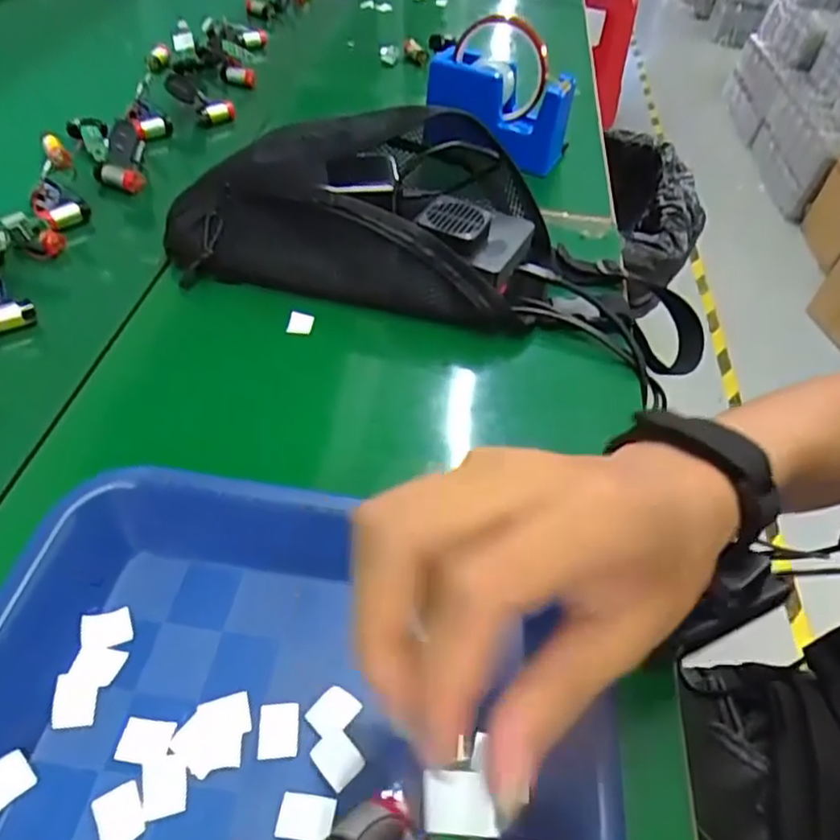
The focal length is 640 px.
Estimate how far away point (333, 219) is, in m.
0.424
